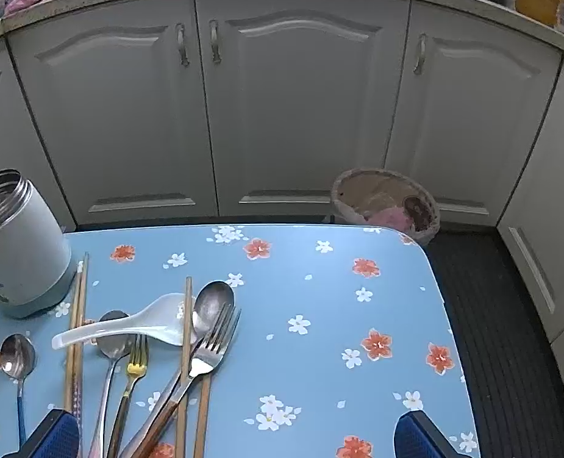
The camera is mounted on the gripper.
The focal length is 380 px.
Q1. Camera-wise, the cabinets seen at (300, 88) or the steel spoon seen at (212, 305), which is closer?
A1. steel spoon

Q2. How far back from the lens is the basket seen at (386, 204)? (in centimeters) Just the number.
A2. 99.0

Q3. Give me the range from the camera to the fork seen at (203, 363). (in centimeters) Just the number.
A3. 28.7

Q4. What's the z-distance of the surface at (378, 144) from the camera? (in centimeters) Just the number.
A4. 96.4

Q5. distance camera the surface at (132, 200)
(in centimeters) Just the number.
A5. 104.2

